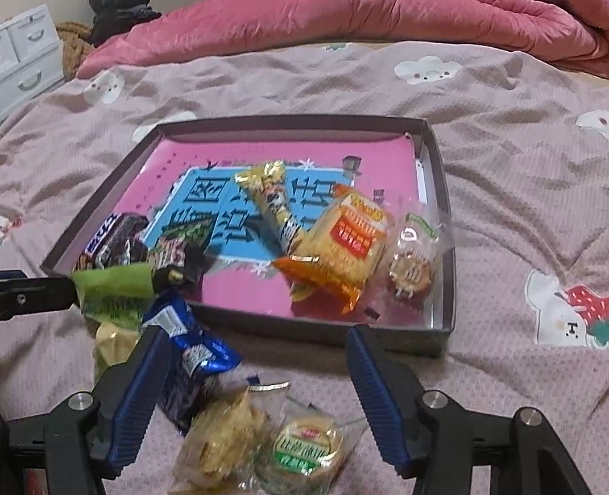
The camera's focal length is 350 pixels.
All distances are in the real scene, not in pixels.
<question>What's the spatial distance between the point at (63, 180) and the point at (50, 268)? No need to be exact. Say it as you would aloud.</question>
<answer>one hundred sixty-seven millimetres</answer>
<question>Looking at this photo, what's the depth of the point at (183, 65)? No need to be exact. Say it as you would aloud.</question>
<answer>five hundred twenty-seven millimetres</answer>
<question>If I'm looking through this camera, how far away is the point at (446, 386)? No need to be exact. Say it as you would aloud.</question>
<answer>one hundred seventy-three millimetres</answer>
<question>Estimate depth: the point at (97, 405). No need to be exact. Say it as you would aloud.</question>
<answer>sixty-five millimetres</answer>
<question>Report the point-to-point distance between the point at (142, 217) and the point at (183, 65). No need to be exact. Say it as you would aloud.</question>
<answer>three hundred eighty-six millimetres</answer>
